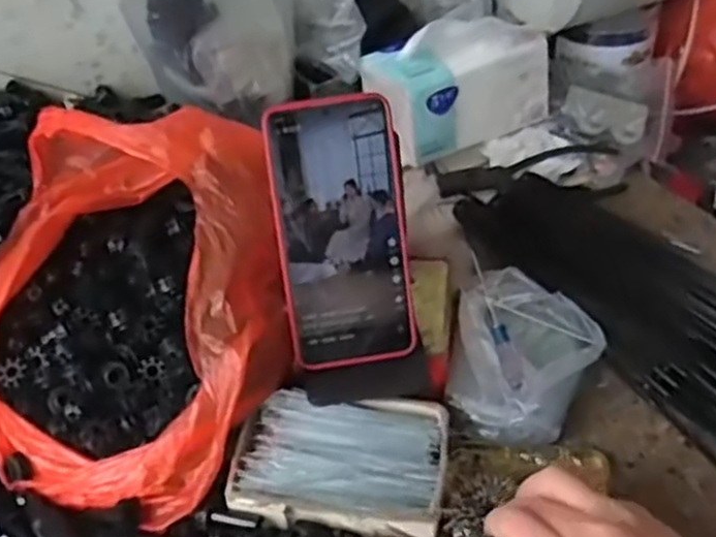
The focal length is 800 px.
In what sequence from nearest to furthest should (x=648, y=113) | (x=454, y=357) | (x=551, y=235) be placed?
1. (x=454, y=357)
2. (x=551, y=235)
3. (x=648, y=113)

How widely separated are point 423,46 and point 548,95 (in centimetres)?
13.9

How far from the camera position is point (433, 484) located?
473 millimetres

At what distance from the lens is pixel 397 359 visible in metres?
0.512

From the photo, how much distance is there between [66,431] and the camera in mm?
484

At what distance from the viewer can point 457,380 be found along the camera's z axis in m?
0.540

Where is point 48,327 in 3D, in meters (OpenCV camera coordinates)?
(-0.206, 0.040, 0.524)

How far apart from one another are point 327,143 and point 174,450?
0.203 meters

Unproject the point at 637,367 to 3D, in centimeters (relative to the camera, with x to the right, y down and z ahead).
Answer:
(19.4, 6.9, 56.5)

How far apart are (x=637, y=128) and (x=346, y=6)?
0.281m

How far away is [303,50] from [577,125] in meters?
0.258

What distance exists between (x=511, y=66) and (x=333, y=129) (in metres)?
0.286

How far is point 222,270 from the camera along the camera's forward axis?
479mm

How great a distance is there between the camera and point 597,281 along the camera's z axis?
2.059 feet

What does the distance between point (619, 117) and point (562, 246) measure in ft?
0.503

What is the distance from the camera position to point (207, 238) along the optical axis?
1.604ft

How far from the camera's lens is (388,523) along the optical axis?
0.465m

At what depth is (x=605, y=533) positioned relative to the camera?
0.382 meters

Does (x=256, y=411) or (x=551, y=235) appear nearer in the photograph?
(x=256, y=411)

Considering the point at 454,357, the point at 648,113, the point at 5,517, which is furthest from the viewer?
the point at 648,113

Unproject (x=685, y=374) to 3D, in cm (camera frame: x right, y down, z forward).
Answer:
(21.7, 7.1, 54.3)

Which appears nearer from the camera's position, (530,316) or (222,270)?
(222,270)
